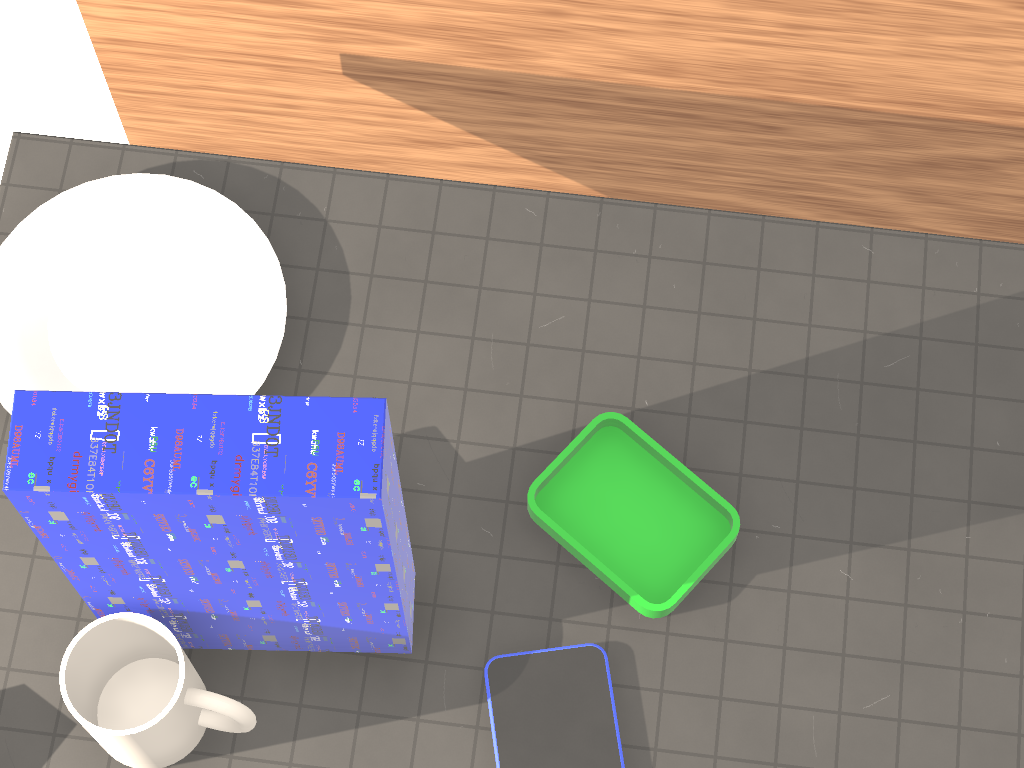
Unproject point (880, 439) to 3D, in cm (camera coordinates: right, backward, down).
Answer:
(23.2, -127.6, 3.5)

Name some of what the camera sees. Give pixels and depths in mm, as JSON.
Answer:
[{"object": "box", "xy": [222, 514], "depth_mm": 977}, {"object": "mug", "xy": [136, 687], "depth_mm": 1214}]

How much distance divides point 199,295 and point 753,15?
432 mm

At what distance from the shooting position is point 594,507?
1256mm

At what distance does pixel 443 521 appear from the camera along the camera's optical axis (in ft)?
4.122

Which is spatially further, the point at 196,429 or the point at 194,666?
the point at 194,666

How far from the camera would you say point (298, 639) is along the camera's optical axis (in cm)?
120.0

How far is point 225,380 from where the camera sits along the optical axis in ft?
4.196

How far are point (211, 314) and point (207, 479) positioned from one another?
0.367m

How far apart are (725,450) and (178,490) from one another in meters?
0.434

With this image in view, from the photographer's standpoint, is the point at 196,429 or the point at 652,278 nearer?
the point at 196,429

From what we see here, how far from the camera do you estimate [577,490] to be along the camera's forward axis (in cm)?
126.0

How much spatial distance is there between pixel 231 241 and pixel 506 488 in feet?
0.796

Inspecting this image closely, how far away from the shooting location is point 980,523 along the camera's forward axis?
4.118ft

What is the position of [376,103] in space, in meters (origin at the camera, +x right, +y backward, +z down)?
(-0.107, -1.596, -0.221)

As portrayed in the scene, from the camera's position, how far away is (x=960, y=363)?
1.294 meters

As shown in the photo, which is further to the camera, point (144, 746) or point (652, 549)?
point (652, 549)

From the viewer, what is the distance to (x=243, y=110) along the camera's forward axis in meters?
1.634
